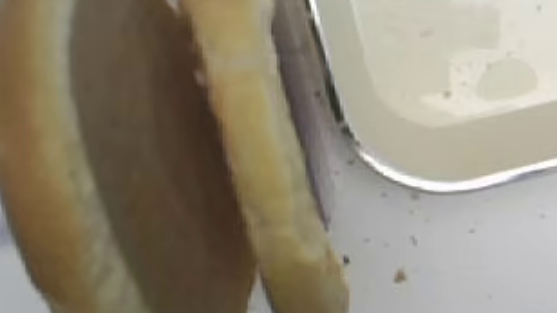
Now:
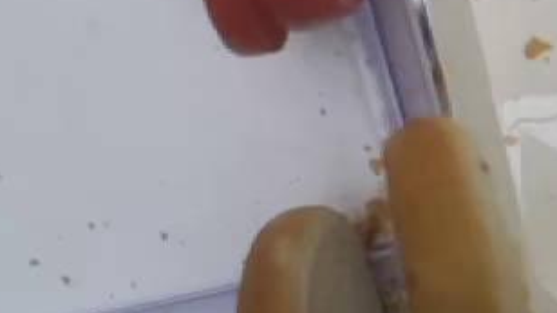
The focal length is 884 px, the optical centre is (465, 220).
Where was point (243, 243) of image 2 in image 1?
hidden
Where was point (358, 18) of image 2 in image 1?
out of view
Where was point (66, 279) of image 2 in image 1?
out of view
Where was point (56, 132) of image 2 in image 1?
out of view
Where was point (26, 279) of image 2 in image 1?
out of view
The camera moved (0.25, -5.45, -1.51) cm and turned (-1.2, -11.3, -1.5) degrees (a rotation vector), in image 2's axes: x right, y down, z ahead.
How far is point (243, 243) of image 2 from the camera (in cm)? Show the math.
Match in image 1: hidden, so can't triangulate
Depth by eye ≈ 24.4 cm
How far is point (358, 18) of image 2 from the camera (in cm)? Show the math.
Match in image 1: out of view, so can't triangulate
Depth by eye ≈ 22.0 cm
